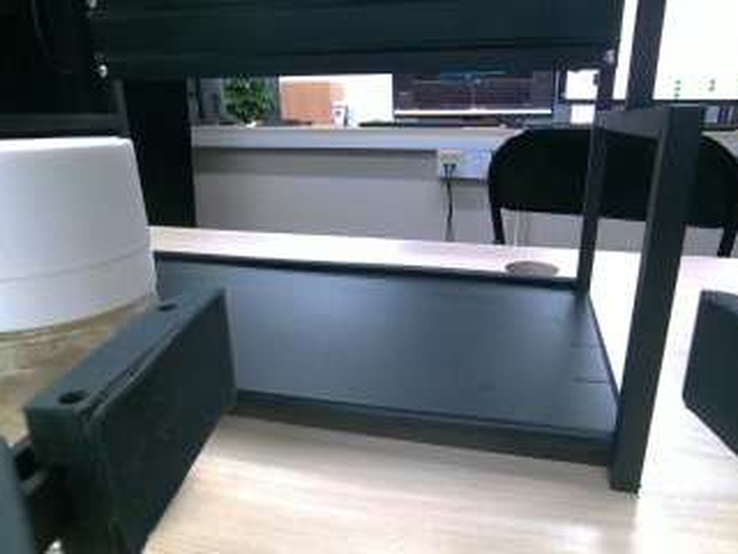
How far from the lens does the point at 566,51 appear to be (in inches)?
11.21

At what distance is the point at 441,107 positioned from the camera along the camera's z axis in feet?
6.274

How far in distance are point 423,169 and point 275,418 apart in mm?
1471

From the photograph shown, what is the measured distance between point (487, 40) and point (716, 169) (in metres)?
0.668

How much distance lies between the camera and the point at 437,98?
190.7 centimetres

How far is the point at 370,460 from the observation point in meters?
0.198

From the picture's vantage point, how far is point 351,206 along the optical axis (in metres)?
1.731

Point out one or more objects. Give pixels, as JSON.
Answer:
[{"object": "small jar", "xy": [33, 278]}]

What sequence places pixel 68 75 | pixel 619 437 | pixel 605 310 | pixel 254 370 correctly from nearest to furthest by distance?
pixel 619 437 → pixel 254 370 → pixel 605 310 → pixel 68 75

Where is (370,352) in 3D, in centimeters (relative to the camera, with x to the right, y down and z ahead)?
(0.1, 3.9, 25.9)

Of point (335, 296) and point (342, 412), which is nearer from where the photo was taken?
point (342, 412)

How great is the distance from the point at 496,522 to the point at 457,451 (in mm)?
40

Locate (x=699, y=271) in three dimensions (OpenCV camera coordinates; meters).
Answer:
(0.308, -0.005, 0.440)

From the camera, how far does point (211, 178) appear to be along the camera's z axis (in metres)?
1.858

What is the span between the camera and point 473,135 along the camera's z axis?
5.067ft

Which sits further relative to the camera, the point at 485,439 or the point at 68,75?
the point at 68,75

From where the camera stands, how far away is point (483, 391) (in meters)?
0.217

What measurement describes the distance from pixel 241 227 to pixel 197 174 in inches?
9.56
